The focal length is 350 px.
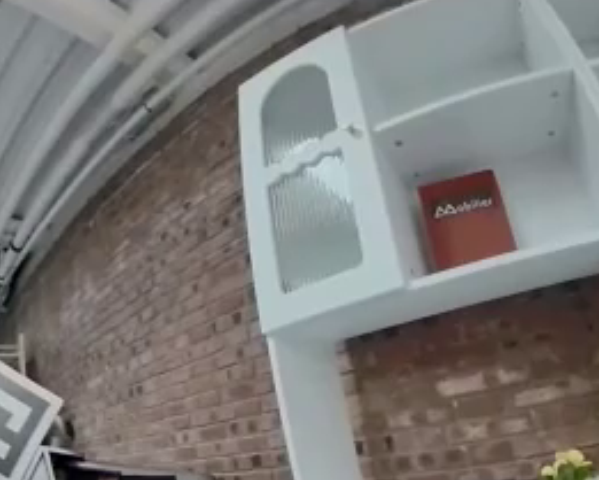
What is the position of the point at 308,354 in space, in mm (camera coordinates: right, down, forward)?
(14, 252, 757)

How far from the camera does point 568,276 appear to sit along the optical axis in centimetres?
57.7

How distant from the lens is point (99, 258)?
6.376ft

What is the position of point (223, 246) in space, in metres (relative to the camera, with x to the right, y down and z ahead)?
(-0.275, 0.020, 1.327)

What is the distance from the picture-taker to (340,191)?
0.668 meters

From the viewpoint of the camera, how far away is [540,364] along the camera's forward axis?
61.7 cm

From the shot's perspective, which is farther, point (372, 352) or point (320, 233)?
point (372, 352)

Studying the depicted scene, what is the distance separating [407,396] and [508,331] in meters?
0.301

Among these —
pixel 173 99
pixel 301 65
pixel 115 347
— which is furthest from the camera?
pixel 173 99

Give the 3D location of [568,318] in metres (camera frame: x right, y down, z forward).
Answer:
(0.594, 0.137, 0.618)

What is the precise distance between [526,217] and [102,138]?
2.000 meters

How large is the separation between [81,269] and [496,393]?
7.466 feet

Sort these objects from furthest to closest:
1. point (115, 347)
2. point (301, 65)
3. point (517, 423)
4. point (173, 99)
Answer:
point (173, 99), point (115, 347), point (301, 65), point (517, 423)

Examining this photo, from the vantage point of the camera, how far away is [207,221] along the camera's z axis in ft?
4.680

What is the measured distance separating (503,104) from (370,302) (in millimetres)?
461

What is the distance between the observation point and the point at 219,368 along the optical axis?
1.180m

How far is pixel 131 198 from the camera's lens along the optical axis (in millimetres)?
1877

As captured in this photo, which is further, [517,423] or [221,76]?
[221,76]

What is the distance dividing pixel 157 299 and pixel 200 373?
0.428 m

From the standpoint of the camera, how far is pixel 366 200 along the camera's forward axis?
0.626m

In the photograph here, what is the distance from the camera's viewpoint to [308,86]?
2.701 feet

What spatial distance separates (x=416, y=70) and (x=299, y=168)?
466mm

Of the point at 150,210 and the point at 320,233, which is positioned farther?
the point at 150,210
